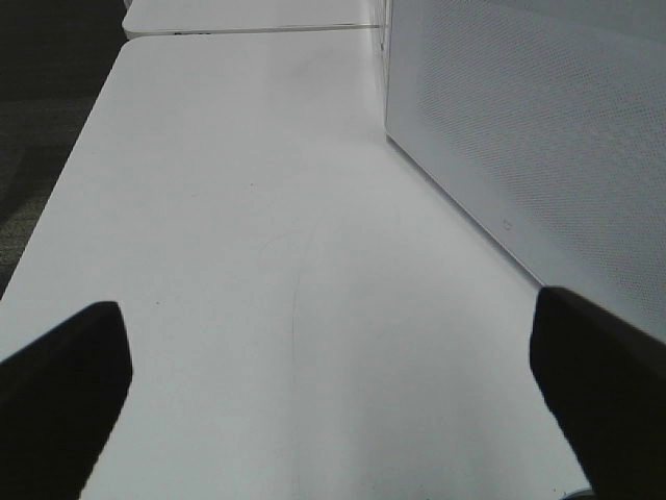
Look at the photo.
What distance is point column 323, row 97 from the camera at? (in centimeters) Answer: 61.5
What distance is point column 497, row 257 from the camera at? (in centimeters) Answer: 44.8
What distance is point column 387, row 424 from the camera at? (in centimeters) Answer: 36.1
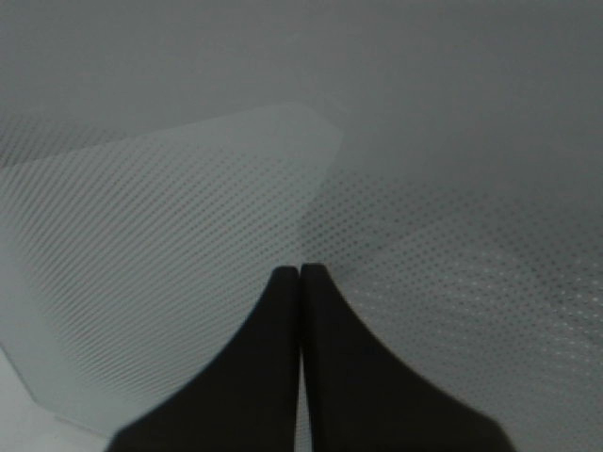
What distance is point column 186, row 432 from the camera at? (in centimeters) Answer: 5.7
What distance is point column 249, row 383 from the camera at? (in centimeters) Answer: 7.0
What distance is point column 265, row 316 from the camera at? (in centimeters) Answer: 9.1
